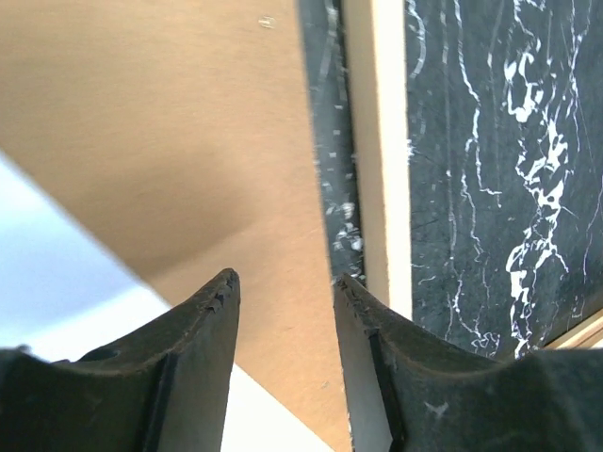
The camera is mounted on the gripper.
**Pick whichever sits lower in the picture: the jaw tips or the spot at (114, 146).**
The jaw tips

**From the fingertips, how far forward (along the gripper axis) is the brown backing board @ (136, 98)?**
45 millimeters

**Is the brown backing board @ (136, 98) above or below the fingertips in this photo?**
Above

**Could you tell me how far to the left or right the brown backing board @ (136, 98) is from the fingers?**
Left 52 millimeters

